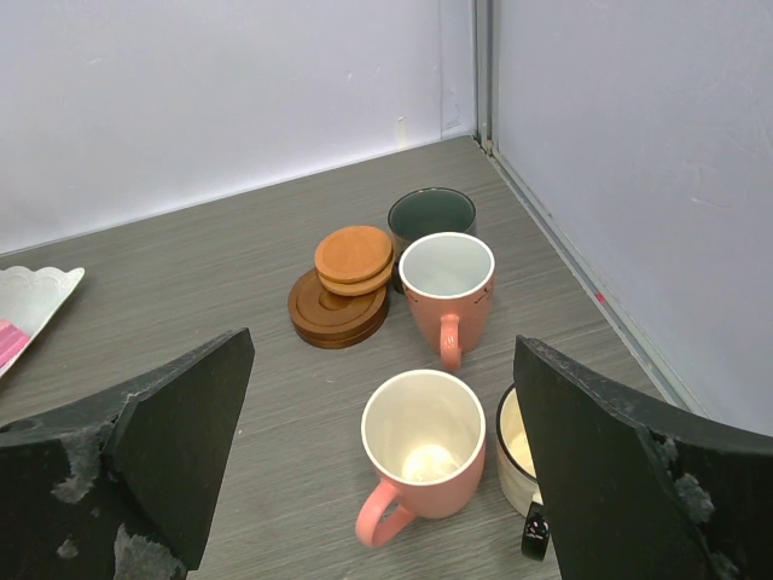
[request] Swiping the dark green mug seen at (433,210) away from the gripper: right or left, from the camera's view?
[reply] right
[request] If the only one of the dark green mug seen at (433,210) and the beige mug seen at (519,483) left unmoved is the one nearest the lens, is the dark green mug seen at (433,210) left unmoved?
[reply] no
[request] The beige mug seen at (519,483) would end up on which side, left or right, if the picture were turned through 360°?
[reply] right
